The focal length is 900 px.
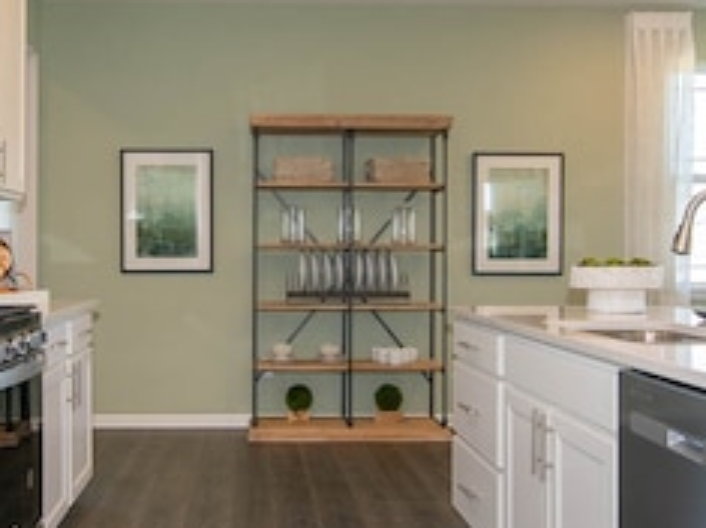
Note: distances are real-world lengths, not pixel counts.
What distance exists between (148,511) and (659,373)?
2502 mm

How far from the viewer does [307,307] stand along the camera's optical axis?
16.9 ft

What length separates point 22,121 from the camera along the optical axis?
3649 millimetres

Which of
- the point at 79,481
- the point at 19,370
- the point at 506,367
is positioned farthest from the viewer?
the point at 79,481

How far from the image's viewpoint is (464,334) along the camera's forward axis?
344cm

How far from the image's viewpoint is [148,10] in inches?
212

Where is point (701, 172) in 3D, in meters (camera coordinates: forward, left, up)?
(5.92, -2.18, 0.58)

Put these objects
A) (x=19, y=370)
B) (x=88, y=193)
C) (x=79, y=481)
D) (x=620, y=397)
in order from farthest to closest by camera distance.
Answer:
(x=88, y=193)
(x=79, y=481)
(x=19, y=370)
(x=620, y=397)

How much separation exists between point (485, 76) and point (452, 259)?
3.78ft

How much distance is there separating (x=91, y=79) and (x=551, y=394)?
12.6 ft

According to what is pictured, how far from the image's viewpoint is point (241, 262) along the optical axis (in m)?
5.45

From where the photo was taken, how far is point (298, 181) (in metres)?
5.23

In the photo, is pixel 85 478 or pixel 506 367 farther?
pixel 85 478

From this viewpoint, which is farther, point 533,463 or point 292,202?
point 292,202

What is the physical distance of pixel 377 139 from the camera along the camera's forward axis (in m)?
5.50

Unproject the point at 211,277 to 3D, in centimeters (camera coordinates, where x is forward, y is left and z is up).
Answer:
(543, 87, -8)

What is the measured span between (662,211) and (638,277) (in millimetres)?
2884

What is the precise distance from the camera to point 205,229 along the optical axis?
213 inches

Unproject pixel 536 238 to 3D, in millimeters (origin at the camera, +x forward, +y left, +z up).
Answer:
(5705, -1113, 162)

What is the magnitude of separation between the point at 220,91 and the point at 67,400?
2.56 metres

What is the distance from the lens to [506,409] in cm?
290

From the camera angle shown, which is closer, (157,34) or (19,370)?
(19,370)

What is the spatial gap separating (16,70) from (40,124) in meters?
1.82
